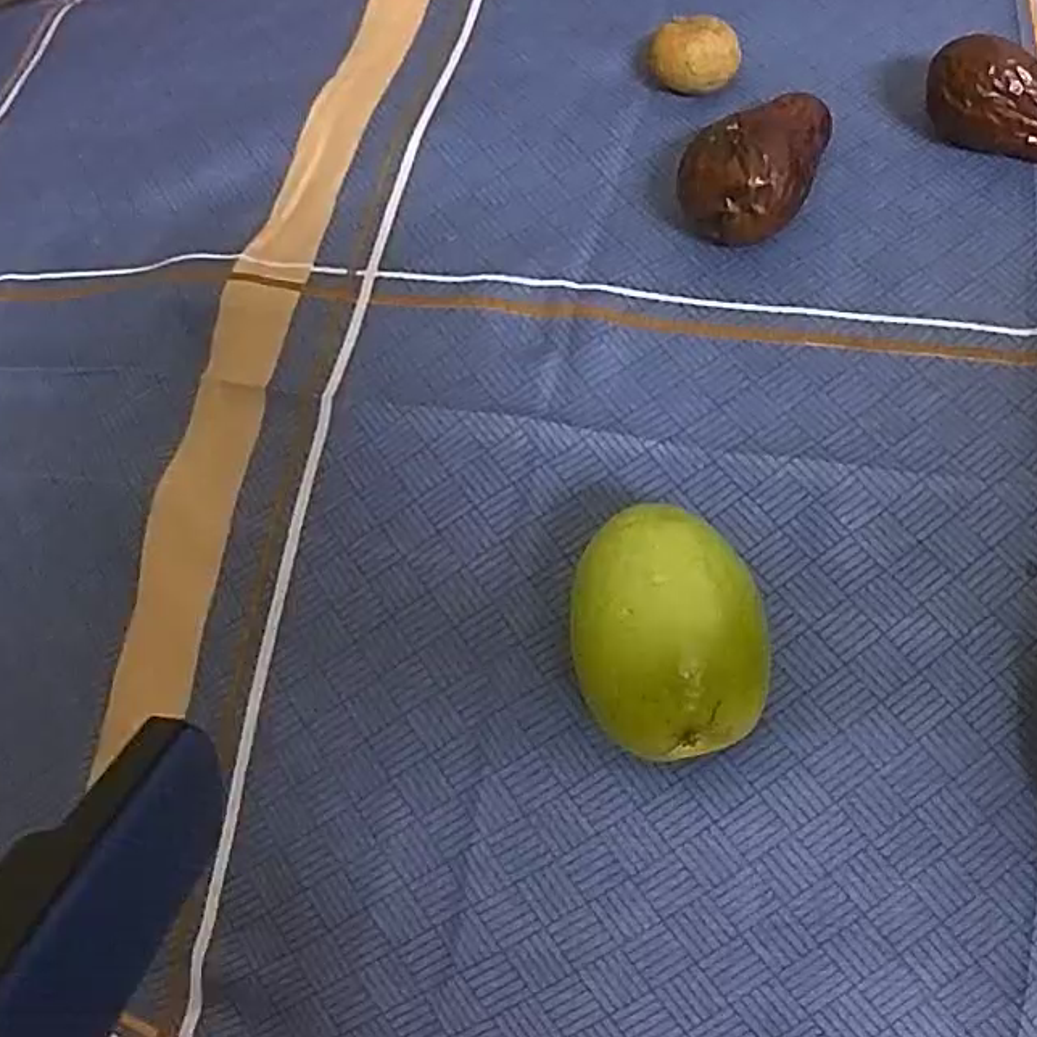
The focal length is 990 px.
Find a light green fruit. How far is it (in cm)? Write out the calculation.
Position in the image: (665, 599)
Endpoints: (669, 506), (669, 760)
Apparent size = 760 − 506 = 254 px
Actual size ≈ 4.8 cm
Distance from the camera = focal length × actual size / apparent size = 990 × 4.8 / 254 = 18.7 cm
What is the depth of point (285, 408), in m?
0.252
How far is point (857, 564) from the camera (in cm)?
20.7
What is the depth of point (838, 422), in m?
0.224
